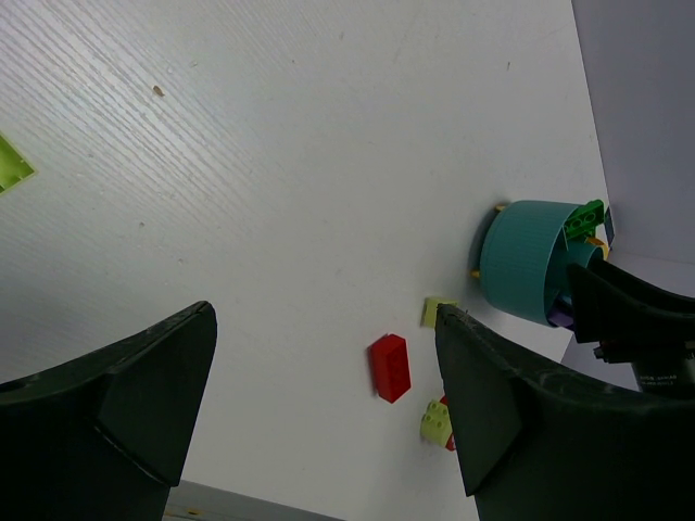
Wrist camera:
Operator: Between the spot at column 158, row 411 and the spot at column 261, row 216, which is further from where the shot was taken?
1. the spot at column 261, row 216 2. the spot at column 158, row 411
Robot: 1
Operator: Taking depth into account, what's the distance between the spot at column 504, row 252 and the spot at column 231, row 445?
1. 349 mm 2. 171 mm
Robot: 1
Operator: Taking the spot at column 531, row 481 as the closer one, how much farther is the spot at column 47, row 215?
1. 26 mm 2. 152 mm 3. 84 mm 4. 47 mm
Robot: 2
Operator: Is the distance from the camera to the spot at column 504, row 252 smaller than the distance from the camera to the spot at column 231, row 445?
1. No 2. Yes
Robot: 1
